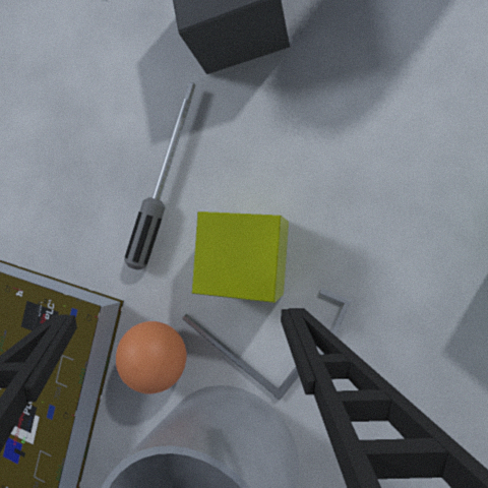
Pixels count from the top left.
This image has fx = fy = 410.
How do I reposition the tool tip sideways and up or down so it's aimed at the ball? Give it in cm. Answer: left 2.0 cm, down 6.6 cm
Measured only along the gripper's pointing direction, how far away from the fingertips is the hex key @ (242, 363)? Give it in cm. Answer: 9.0 cm
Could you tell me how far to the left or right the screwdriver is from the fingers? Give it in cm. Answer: left 2.1 cm
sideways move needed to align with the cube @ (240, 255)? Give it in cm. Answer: right 2.5 cm
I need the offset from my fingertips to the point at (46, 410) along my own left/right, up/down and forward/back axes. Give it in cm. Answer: left 8.6 cm, down 11.3 cm, forward 8.8 cm
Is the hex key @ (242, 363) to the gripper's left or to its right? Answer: right
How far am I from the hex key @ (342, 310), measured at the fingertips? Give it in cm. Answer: 12.8 cm
